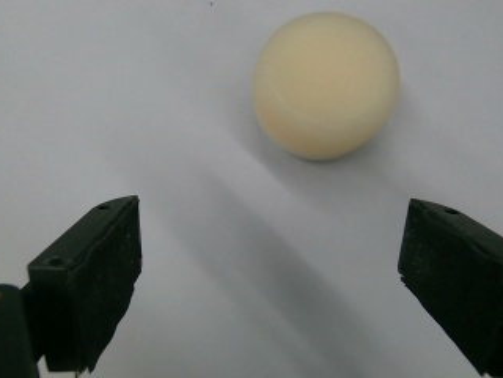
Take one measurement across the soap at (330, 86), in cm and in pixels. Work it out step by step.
Real span ≈ 6.4 cm
Edges: (253, 86), (400, 86)
Apparent span = 400 - 253 = 147 px
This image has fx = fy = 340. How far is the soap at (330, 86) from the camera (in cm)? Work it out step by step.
Depth = focal length * real span / apparent span = 340 * 6.4 / 147 = 14.8 cm
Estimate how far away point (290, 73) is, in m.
0.15
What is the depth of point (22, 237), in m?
0.17
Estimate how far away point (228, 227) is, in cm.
16.3
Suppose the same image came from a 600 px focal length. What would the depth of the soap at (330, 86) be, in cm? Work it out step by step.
Depth = focal length * real span / apparent span = 600 * 6.4 / 147 = 26.1 cm
